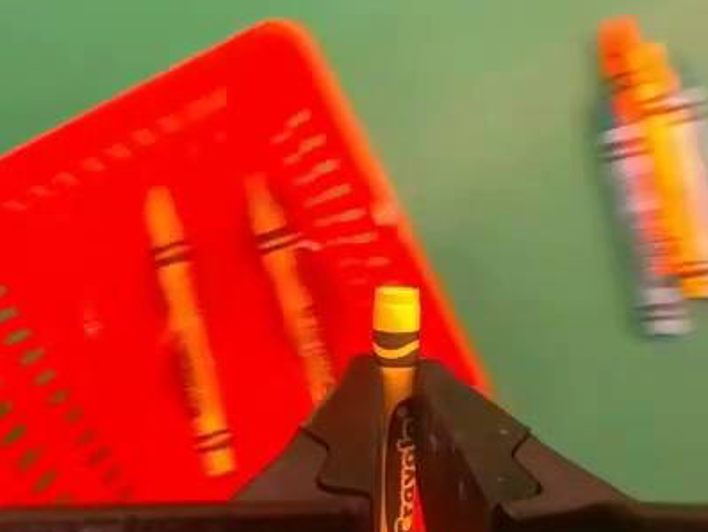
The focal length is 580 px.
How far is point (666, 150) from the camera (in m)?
0.201
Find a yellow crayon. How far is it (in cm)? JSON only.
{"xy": [164, 225], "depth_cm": 17.6}
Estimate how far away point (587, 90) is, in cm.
20.0
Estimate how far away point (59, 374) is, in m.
0.173
